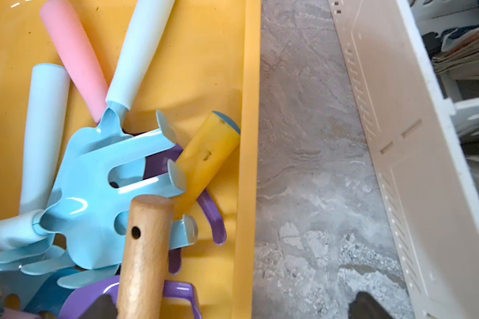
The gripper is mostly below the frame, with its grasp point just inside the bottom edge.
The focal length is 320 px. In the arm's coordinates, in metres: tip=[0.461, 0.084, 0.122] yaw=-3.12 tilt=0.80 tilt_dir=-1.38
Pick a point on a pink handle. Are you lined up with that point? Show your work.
Pink handle: pixel (67, 32)
Where the gripper would land if lowered straight down: (253, 295)
Error right in the image ~ -0.139 m
Error up in the image ~ 0.153 m
Image right, in the arm's axes = (cos(yaw), sin(yaw)) = (cos(-3.12), sin(-3.12)) = (-1.000, -0.022)
Image up, in the arm's axes = (-sin(yaw), cos(yaw)) = (0.022, -1.000)
Move = error right * image right + error up * image up = -0.139 * (-1.000, -0.022) + 0.153 * (0.022, -1.000) = (0.142, -0.150) m
Goal = tip + move = (0.461, 0.084) + (0.142, -0.150) = (0.603, -0.066) m
Length of the move = sqrt(0.142**2 + (-0.150)**2) = 0.207 m
Lined up (within 0.02 m)? 0.207 >= 0.02, so no
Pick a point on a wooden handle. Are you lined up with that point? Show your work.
Wooden handle: pixel (146, 262)
Where the gripper would land if lowered straight down: (253, 295)
Error right in the image ~ -0.057 m
Error up in the image ~ 0.009 m
Image right, in the arm's axes = (cos(yaw), sin(yaw)) = (cos(-3.12), sin(-3.12)) = (-1.000, -0.022)
Image up, in the arm's axes = (-sin(yaw), cos(yaw)) = (0.022, -1.000)
Move = error right * image right + error up * image up = -0.057 * (-1.000, -0.022) + 0.009 * (0.022, -1.000) = (0.057, -0.008) m
Goal = tip + move = (0.461, 0.084) + (0.057, -0.008) = (0.518, 0.076) m
Length of the move = sqrt(0.057**2 + (-0.008)**2) = 0.058 m
Lined up (within 0.02 m)? 0.058 >= 0.02, so no
